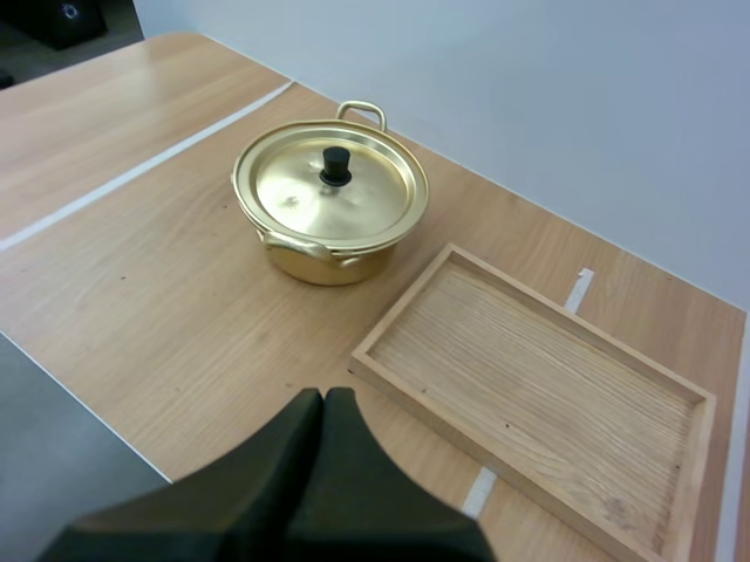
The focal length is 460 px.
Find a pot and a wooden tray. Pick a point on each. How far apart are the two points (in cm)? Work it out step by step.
Pot: at (332, 190), depth ~ 38.5 cm
Wooden tray: at (594, 430), depth ~ 35.6 cm
Difference in the image plane ~ 28.7 cm
Depth difference = 38.5 - 35.6 = 2.9 cm
Straight-line distance = sqrt(difference in the image plane**2 + depth difference**2) = sqrt(28.7**2 + 2.9**2) = 28.8 cm
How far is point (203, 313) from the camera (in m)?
0.384
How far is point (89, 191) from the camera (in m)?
0.452
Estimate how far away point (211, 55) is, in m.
0.641
